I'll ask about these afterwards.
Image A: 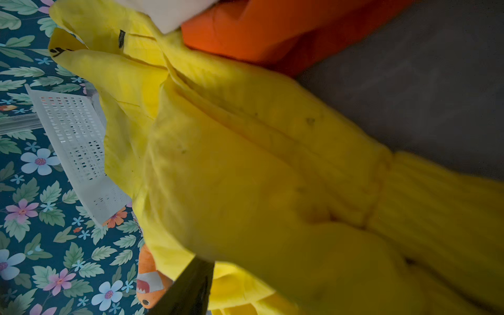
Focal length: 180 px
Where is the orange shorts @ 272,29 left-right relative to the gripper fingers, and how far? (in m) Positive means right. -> 0.004
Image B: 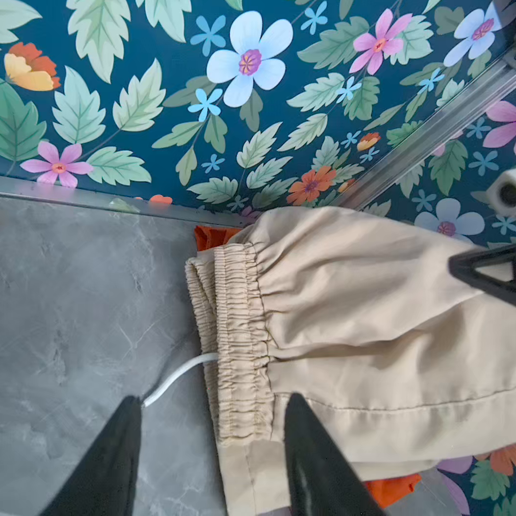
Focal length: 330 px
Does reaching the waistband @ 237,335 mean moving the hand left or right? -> right
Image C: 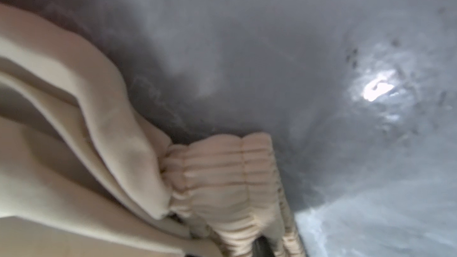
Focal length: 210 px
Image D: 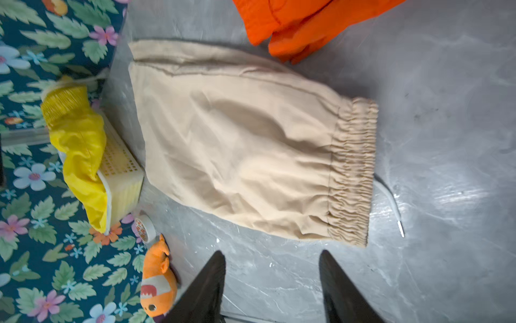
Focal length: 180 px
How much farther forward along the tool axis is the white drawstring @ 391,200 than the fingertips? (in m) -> 0.104
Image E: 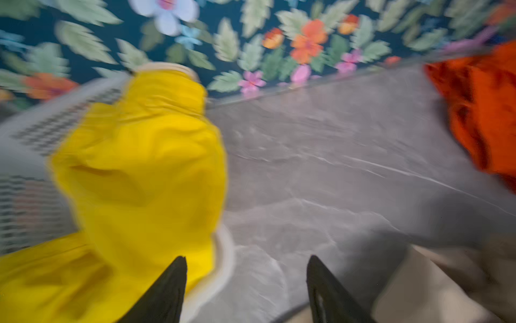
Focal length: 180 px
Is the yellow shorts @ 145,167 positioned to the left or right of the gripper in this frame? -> left
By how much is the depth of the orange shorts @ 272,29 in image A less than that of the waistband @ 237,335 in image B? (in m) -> 0.212
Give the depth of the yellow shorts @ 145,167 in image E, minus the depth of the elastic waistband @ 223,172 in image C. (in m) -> 0.144
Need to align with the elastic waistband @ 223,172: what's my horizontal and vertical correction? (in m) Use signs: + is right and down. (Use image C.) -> -0.001, -0.040
